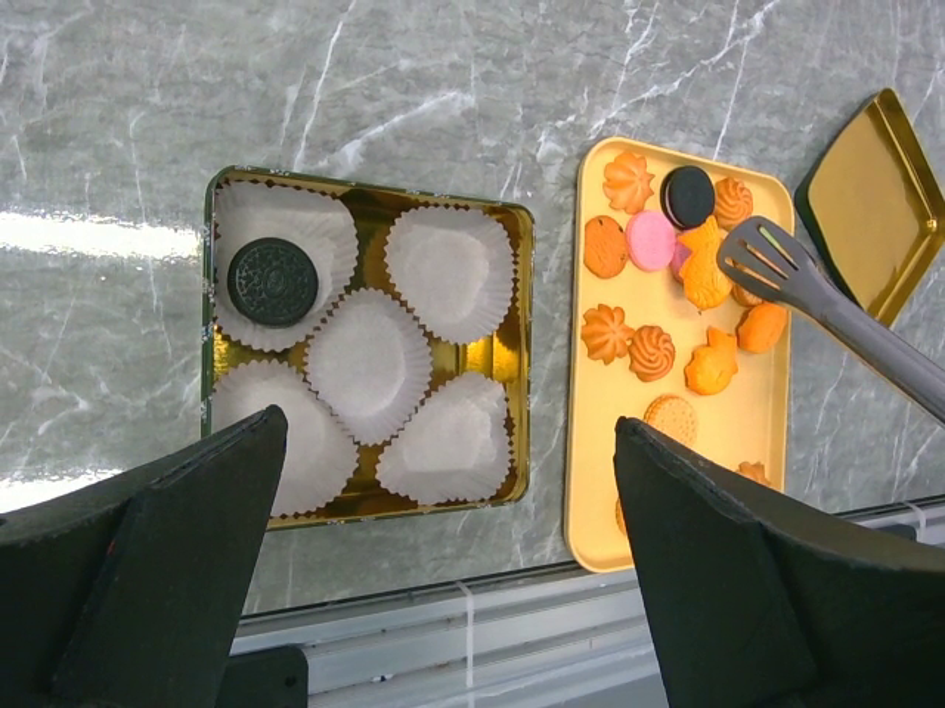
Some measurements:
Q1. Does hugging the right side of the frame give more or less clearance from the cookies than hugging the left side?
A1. less

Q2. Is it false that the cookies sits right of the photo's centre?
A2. no

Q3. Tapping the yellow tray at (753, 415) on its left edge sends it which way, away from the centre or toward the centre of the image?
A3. away from the centre

